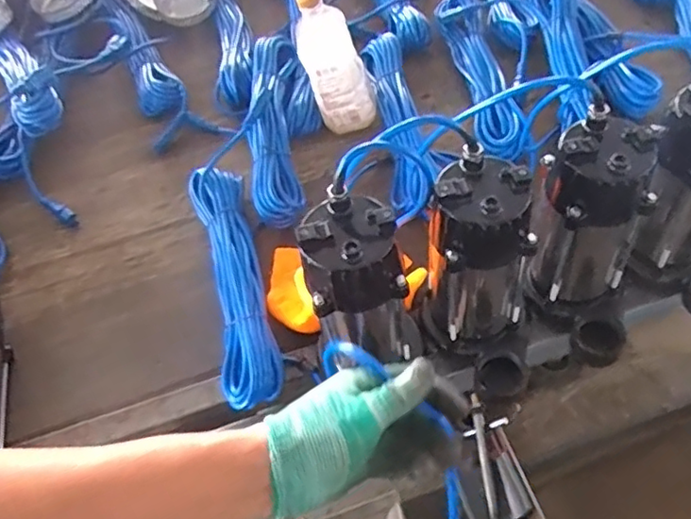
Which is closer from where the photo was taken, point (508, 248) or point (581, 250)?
point (508, 248)

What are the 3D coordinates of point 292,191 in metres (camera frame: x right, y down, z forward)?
(-0.069, -0.089, 0.796)

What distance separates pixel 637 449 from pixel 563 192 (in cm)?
38.5

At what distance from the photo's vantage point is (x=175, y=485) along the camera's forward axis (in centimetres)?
37.4

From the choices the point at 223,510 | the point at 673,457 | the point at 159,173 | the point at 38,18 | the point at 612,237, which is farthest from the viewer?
the point at 38,18

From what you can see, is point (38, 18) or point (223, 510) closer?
point (223, 510)

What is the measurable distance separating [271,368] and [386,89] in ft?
1.522

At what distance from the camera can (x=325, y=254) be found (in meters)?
0.518

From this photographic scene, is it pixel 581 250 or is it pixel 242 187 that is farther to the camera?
pixel 242 187

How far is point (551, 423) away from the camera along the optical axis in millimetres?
630

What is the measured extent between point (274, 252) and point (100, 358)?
251 mm

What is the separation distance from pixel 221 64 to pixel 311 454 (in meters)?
0.734

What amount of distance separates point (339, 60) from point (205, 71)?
0.979 feet

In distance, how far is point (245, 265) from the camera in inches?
28.51

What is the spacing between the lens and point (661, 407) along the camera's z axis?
635 mm

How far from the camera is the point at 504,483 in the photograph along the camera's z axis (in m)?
0.583

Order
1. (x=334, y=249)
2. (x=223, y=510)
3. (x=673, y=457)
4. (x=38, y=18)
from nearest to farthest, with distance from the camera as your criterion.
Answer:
1. (x=223, y=510)
2. (x=334, y=249)
3. (x=673, y=457)
4. (x=38, y=18)

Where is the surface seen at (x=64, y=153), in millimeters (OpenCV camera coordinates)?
(-408, -154, 901)

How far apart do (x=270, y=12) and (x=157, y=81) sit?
0.959ft

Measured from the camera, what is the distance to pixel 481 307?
655 mm

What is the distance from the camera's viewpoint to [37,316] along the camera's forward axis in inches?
30.83

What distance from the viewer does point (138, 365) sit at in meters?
0.748

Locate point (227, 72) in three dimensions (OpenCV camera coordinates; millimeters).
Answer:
(-181, -287, 940)
